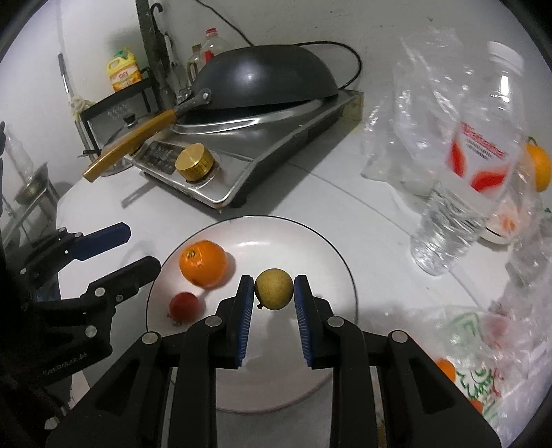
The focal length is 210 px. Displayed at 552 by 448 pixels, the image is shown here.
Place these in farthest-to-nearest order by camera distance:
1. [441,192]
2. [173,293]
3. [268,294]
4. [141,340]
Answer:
[173,293] → [441,192] → [268,294] → [141,340]

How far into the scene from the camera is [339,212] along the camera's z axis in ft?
0.81

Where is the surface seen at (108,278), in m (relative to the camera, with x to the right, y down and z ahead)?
(-0.097, 0.032, 0.095)

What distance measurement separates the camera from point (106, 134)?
2.424 ft

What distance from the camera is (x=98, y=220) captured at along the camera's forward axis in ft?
1.01

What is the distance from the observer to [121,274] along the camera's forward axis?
10.2 cm

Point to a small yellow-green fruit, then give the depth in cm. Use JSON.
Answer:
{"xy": [273, 288], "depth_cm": 11.4}

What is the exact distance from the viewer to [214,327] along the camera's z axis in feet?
0.24

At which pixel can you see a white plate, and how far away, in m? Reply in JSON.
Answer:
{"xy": [331, 248], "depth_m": 0.176}

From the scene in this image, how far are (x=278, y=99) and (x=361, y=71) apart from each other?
10.47 inches

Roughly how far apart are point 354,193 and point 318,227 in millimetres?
80

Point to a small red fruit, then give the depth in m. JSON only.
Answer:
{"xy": [184, 306], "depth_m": 0.157}

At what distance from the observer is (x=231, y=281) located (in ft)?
0.63

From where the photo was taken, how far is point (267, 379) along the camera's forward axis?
5.05 inches

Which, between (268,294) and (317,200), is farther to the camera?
(317,200)

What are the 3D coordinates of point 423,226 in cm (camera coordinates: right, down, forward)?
(14.7, 0.2, 17.0)

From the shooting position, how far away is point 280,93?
275 millimetres

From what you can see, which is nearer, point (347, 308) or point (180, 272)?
point (347, 308)

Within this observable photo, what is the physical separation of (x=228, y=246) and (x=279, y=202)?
0.10 metres

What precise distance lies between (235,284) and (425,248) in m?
0.19
